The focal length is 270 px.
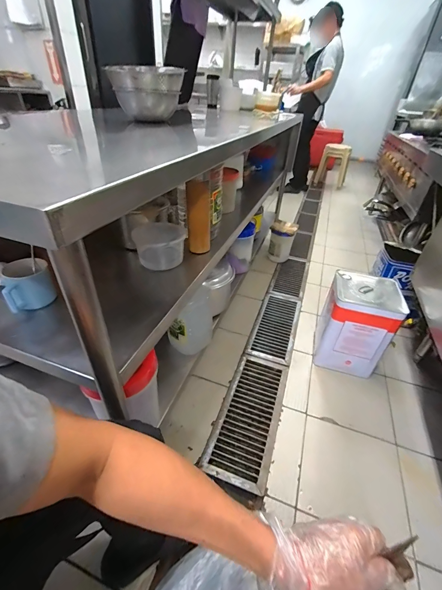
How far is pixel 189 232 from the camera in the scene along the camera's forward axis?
0.824 metres

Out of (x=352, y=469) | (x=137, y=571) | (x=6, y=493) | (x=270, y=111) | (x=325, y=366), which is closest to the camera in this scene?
(x=6, y=493)

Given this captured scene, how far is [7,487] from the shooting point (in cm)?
20.6

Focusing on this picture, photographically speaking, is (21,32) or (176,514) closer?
(176,514)

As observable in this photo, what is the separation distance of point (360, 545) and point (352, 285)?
2.997 feet

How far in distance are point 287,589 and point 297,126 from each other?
6.844ft

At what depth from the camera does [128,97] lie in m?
0.767

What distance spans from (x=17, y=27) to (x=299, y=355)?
2.785m

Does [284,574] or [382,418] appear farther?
[382,418]

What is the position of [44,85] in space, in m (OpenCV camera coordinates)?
(-1.347, -1.597, 2.069)

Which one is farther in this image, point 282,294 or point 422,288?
point 282,294

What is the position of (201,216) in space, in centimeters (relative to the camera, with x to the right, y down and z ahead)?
(-5.8, -23.1, 79.9)

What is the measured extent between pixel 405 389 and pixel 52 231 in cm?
133.0

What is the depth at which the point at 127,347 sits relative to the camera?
526 mm

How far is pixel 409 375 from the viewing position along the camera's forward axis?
119.5 cm

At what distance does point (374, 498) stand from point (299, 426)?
0.901 feet

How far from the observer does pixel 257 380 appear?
3.684 feet

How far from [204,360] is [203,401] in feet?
0.578

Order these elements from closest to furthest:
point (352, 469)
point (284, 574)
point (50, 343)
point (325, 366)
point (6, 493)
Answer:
point (6, 493)
point (284, 574)
point (50, 343)
point (352, 469)
point (325, 366)

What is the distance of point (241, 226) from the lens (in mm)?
1061

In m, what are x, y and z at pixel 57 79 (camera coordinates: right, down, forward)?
(-1.265, -1.662, 2.090)

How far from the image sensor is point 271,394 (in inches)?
42.00

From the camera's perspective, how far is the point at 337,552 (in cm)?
29.2
